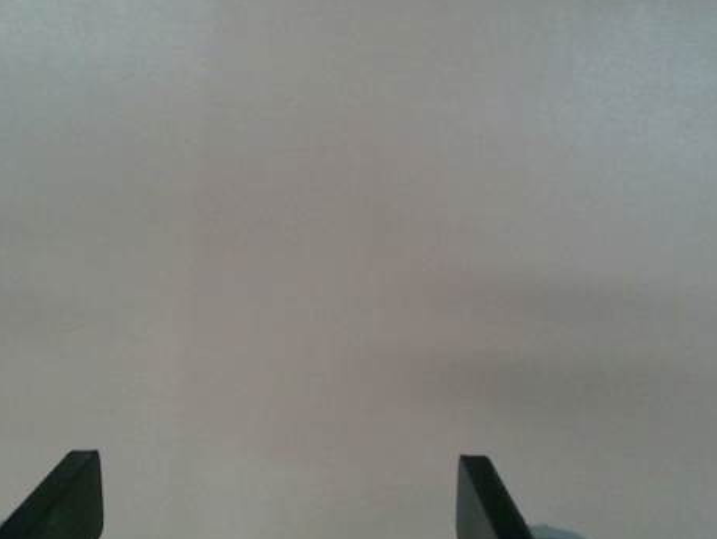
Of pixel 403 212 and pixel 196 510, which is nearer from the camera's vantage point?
pixel 403 212

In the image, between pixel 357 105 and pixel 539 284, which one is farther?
pixel 539 284

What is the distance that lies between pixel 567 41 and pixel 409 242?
221 mm

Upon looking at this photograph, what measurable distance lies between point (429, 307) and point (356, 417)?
0.425 ft

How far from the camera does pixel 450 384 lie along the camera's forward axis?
59.2 centimetres

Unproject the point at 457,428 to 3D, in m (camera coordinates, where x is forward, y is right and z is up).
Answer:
(0.603, 0.096, -0.155)

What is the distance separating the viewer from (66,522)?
0.13m

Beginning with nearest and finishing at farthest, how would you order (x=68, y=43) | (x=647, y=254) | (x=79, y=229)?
(x=68, y=43), (x=79, y=229), (x=647, y=254)

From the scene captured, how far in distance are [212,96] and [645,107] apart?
38.3cm

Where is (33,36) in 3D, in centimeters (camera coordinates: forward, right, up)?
(49.7, -28.0, 20.0)

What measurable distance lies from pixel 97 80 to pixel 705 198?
0.56 m

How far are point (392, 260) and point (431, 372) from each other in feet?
0.38

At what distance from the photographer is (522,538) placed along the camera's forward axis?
119 millimetres

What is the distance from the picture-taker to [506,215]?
55.8 centimetres

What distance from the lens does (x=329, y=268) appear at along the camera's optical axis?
559 millimetres

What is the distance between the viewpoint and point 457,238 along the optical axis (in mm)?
560

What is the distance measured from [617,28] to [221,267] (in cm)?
40.7

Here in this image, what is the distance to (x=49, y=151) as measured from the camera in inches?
20.47

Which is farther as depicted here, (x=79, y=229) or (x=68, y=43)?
(x=79, y=229)

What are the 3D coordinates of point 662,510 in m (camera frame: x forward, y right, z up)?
(0.635, 0.308, -0.243)

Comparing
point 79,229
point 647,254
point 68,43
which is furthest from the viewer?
point 647,254

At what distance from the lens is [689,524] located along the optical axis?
64.0cm

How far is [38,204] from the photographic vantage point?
53.0cm
